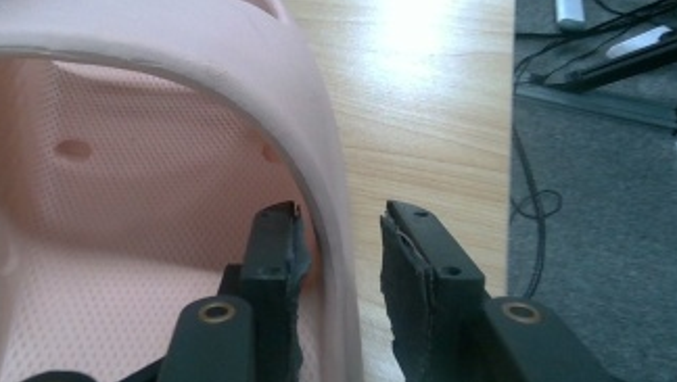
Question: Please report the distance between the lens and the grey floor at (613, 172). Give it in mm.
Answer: approx. 998 millimetres

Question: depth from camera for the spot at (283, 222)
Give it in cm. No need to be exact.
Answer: approx. 9 centimetres

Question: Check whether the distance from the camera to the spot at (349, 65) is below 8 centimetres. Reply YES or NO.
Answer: NO

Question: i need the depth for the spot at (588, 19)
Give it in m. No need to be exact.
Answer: approx. 1.33 metres

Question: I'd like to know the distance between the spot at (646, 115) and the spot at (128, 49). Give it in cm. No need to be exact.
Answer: approx. 128 centimetres

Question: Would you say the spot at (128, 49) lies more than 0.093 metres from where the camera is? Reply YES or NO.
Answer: NO

